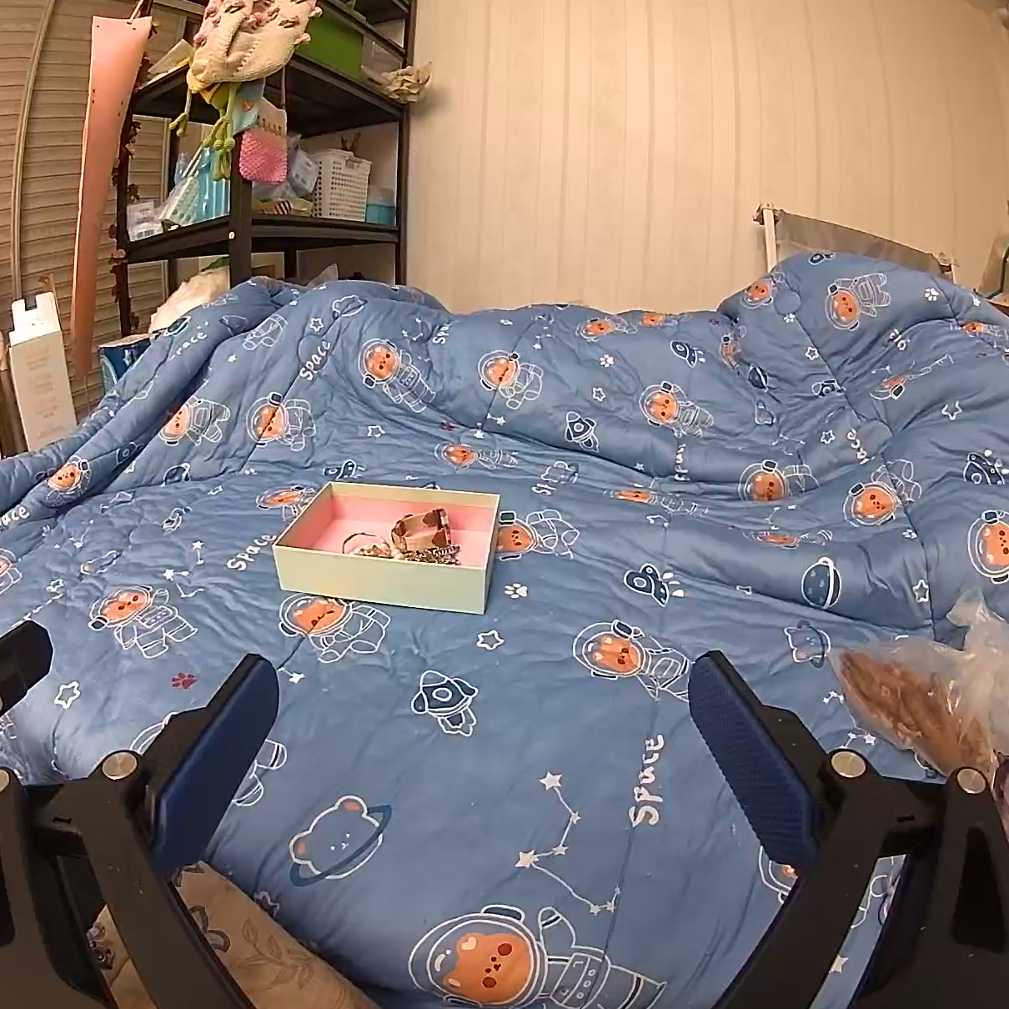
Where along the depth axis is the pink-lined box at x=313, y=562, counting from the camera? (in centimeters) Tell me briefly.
The z-distance from the camera to the pink-lined box at x=313, y=562 is 45 centimetres.

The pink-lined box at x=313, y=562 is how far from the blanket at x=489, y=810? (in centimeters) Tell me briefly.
distance from the blanket at x=489, y=810 to the pink-lined box at x=313, y=562 is roughly 27 centimetres

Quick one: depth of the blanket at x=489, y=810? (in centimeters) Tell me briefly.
The blanket at x=489, y=810 lies at roughly 27 centimetres from the camera.

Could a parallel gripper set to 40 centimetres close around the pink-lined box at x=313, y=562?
Yes

